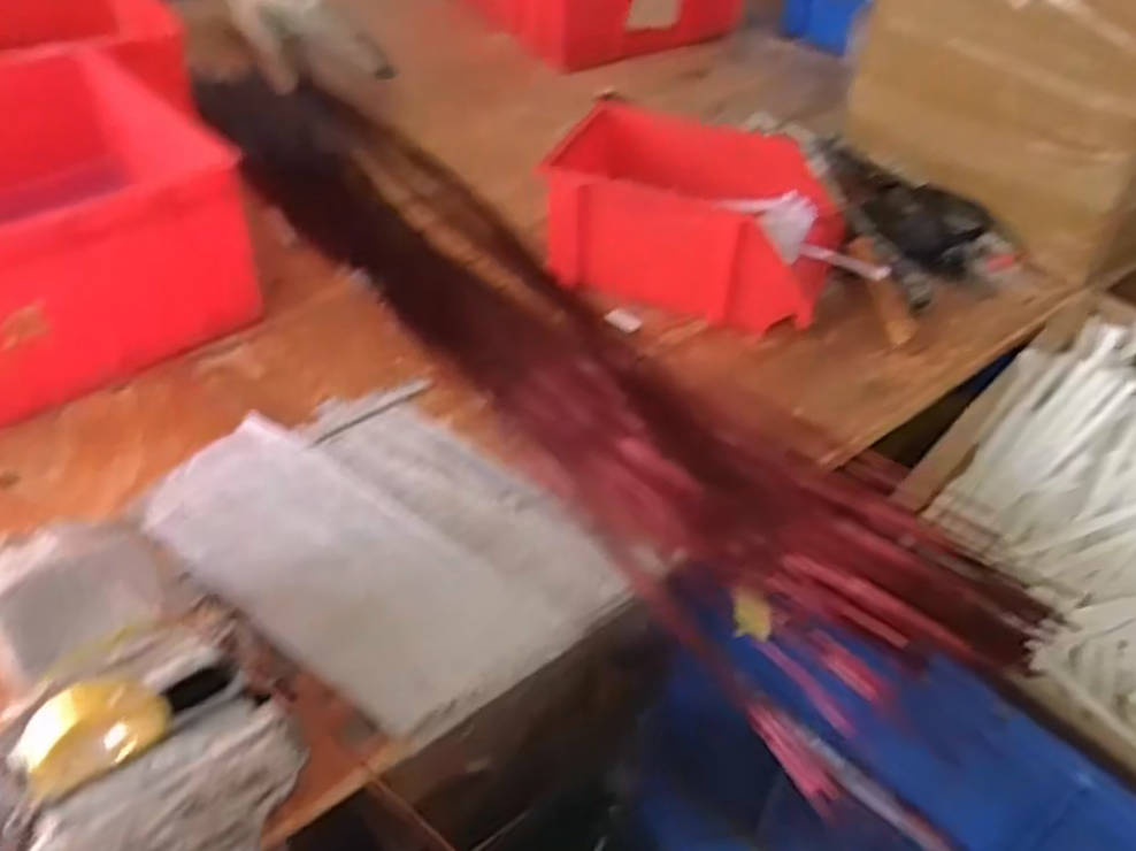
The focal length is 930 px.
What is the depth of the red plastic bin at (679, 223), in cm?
82.9
